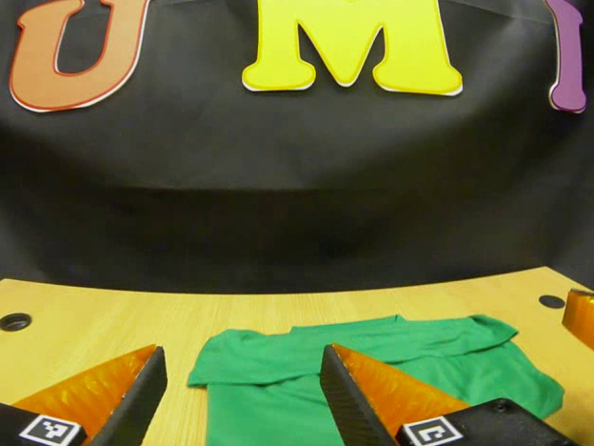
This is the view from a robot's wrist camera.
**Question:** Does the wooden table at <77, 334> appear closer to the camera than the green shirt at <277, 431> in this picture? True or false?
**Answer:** false

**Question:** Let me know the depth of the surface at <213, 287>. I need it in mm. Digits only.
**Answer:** 470

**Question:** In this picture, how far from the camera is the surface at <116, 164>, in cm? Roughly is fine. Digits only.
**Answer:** 39

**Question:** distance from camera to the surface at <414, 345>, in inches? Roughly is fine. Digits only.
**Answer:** 12

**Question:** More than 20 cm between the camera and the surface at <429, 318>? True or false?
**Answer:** true

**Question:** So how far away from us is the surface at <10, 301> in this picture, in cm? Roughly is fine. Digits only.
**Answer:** 33

